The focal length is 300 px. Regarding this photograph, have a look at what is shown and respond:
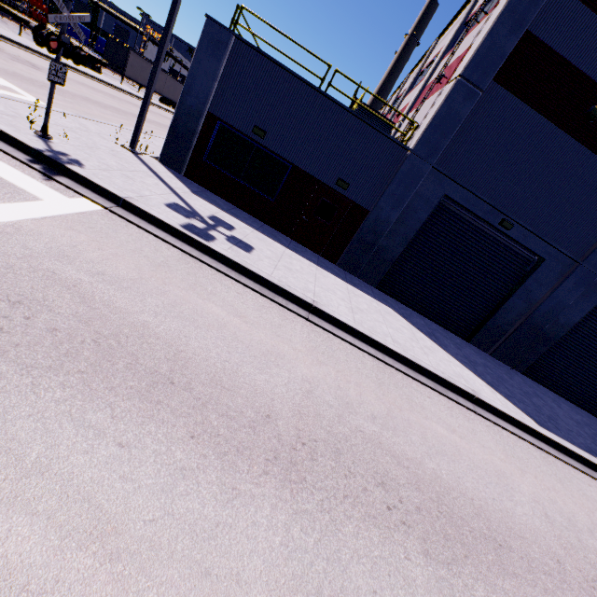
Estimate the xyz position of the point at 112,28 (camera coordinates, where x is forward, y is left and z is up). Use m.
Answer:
(70.81, 44.15, 64.06)

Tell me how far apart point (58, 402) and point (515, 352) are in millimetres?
15717

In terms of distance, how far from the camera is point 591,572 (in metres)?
4.72

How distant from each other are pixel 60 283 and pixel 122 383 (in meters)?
1.87

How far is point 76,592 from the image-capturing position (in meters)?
1.89

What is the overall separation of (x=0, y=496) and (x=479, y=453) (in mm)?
7183

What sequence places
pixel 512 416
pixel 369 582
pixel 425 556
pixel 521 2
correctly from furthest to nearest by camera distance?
pixel 521 2 > pixel 512 416 > pixel 425 556 > pixel 369 582

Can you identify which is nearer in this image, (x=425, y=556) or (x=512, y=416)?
(x=425, y=556)

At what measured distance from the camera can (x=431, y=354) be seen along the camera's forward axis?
899cm

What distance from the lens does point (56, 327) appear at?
3.40 m

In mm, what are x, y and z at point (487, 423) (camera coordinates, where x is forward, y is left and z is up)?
(7531, -4766, -3142)

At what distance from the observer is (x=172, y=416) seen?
3227 millimetres

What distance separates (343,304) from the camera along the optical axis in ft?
28.2

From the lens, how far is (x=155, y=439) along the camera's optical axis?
2.93m

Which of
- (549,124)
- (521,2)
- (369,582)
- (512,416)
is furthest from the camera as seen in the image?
(549,124)

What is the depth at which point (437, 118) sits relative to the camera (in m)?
10.2

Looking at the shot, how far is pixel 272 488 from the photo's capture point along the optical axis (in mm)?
3139

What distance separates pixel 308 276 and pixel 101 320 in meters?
6.03

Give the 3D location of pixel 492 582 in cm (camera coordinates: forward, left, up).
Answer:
(359, -234, -341)

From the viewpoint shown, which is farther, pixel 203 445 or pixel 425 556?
pixel 425 556

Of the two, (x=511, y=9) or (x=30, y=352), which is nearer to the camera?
(x=30, y=352)

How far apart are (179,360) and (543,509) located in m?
7.01

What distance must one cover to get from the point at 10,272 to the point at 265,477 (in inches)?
156
